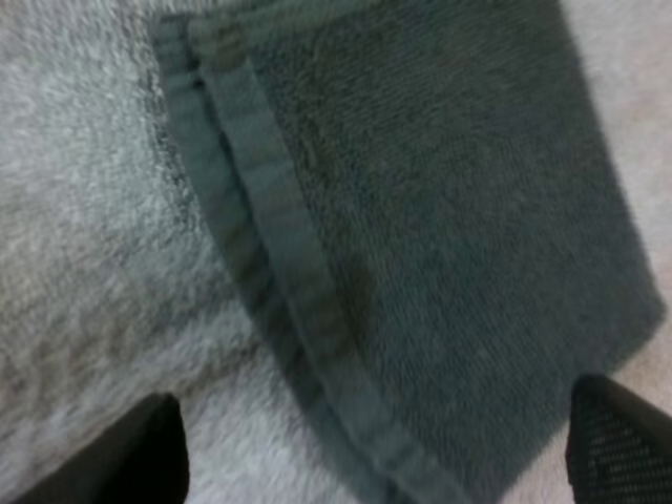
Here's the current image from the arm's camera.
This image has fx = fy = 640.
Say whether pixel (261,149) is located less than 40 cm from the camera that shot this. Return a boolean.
true
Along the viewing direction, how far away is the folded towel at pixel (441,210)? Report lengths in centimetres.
approx. 19.7 cm
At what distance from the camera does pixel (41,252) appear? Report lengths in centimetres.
approx. 13.5 cm
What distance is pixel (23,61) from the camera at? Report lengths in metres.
approx. 0.130 m
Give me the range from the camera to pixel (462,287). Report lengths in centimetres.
approx. 20.3 cm
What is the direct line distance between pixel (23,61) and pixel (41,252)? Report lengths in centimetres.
approx. 3.9 cm
